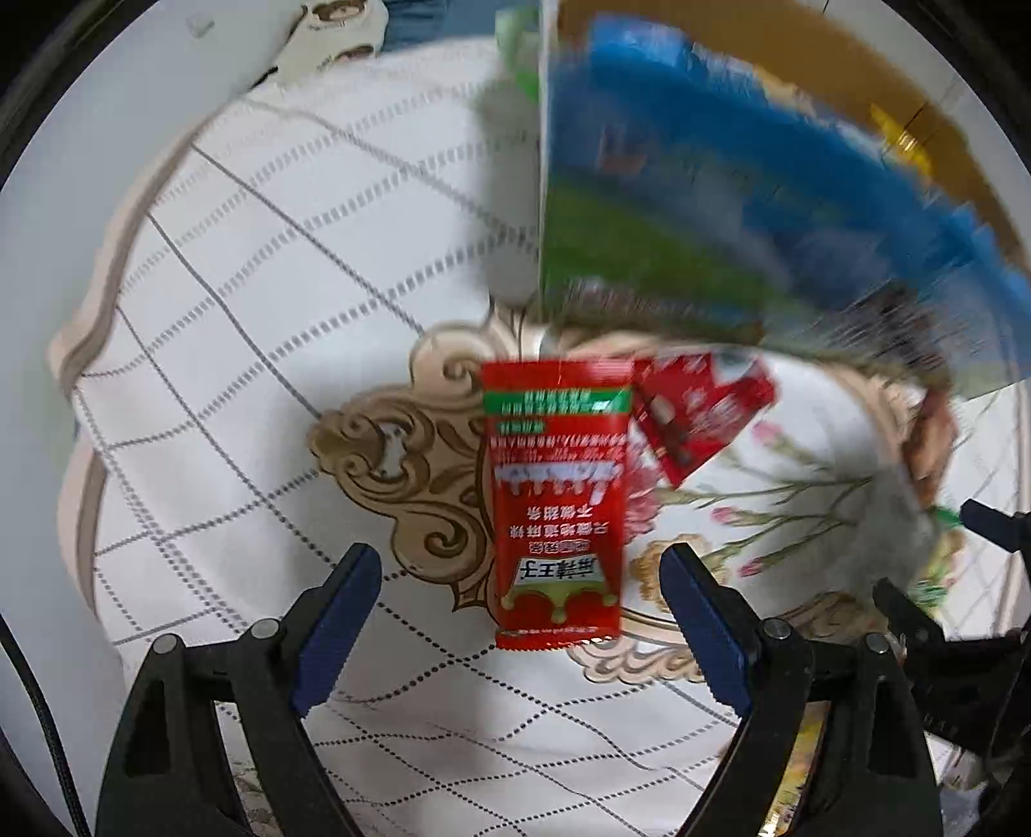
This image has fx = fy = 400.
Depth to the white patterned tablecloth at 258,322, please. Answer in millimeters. 150 millimeters
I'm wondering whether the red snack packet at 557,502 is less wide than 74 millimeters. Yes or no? yes
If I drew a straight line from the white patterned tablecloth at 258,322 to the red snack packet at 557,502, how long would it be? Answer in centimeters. 15.7 centimeters
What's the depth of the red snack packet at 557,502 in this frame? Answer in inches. 6.0 inches
